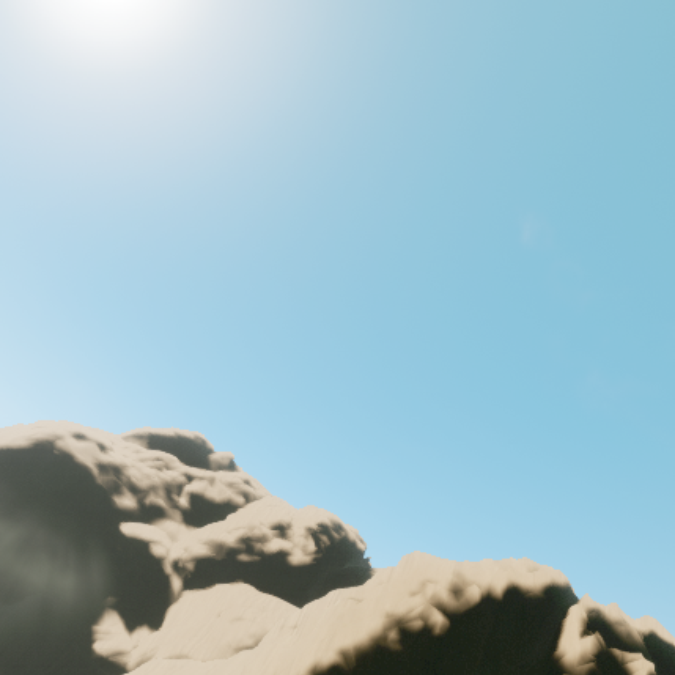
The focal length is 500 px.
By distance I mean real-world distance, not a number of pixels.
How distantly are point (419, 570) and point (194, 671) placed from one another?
26.2 meters

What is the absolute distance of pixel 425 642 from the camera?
76.6 feet

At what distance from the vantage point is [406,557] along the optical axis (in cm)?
2799

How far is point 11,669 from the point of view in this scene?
242 ft

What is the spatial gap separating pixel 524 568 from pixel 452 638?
6.52m

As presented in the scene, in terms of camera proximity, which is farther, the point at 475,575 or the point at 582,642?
the point at 475,575

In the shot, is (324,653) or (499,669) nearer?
(324,653)

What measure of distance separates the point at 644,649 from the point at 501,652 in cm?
679

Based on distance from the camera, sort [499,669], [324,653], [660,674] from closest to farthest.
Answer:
[324,653] → [499,669] → [660,674]

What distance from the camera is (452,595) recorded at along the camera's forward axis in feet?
80.5

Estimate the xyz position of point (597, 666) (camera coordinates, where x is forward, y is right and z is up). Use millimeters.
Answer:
(22249, 11268, -14518)

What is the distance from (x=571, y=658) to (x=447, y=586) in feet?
19.0

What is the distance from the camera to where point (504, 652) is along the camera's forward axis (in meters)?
24.3

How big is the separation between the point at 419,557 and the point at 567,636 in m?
7.57

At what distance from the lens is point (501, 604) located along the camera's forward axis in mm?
24403

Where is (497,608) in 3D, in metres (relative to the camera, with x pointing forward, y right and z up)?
(24.40, 7.67, -13.23)

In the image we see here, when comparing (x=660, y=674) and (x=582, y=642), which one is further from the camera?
(x=660, y=674)

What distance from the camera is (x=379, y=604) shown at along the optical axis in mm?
24730

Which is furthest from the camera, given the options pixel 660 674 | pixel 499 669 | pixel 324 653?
pixel 660 674

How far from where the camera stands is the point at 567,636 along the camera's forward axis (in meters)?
23.1

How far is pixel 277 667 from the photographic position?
24180mm

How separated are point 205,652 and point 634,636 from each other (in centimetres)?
7203

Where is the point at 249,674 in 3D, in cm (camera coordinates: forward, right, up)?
(2636, -487, -1842)
